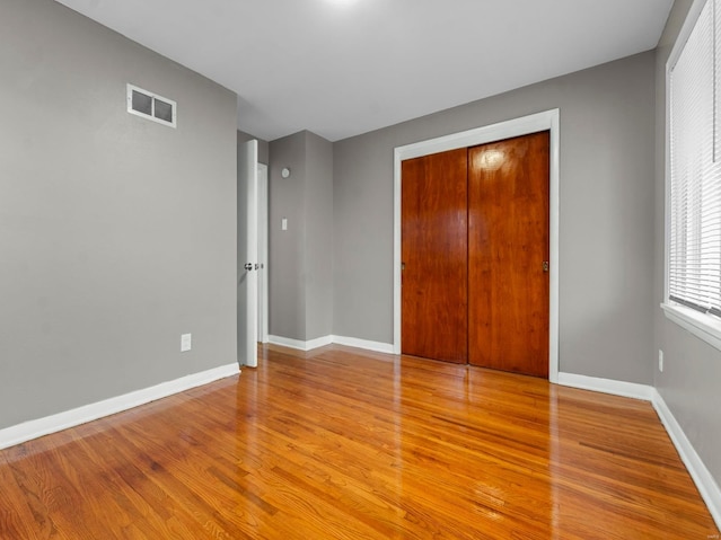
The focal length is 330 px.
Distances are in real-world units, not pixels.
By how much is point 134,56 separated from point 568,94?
10.6 ft

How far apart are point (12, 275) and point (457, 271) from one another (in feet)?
10.5

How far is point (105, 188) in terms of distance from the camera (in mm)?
2135

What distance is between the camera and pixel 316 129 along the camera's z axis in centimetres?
373

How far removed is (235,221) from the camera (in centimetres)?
295

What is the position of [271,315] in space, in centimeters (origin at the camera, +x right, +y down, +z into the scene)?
(-110, 56, 408)

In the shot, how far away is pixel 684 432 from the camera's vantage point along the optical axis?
5.55 ft

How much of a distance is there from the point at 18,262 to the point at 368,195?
9.64ft

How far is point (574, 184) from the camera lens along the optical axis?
2621mm

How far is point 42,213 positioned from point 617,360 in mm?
3886

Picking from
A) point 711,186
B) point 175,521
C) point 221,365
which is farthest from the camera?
point 221,365

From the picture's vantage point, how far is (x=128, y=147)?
88.0 inches

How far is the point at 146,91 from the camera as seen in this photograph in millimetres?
2331

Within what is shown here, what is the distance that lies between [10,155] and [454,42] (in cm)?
273

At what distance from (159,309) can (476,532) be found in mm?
2333

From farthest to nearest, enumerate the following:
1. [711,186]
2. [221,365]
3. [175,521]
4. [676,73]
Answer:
[221,365] > [676,73] > [711,186] > [175,521]

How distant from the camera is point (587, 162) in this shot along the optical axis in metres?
2.57

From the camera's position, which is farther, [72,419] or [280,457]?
[72,419]

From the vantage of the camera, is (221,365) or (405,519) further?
(221,365)

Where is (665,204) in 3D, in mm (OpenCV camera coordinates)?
(1926, -414, 2099)

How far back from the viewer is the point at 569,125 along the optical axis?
8.68ft

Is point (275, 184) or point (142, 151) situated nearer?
point (142, 151)

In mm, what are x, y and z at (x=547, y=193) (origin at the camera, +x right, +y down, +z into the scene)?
(1583, -649, 2805)
